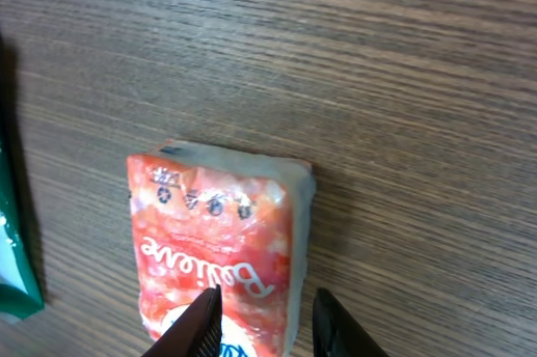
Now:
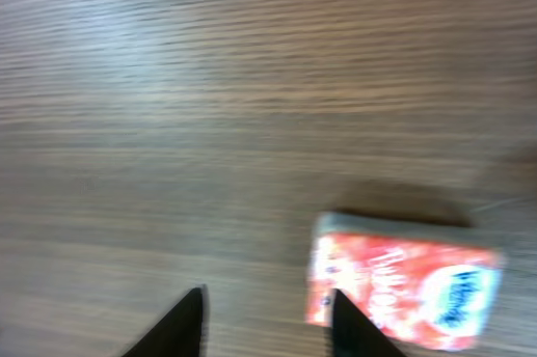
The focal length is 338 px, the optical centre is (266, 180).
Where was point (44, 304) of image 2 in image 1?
hidden
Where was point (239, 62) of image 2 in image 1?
out of view
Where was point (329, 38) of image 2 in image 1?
out of view
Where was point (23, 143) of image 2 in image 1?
[214, 9]
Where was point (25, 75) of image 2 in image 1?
out of view
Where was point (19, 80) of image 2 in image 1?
out of view
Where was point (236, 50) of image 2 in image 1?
out of view
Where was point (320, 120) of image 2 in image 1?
out of view
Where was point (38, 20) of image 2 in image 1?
out of view
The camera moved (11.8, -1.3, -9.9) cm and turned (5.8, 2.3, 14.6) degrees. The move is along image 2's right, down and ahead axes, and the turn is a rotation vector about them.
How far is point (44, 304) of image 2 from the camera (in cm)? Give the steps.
In image 1: hidden, so can't triangulate
Depth ≈ 24.5 cm
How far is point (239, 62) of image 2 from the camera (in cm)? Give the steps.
In image 1: out of view, so can't triangulate
Depth ≈ 15.9 cm
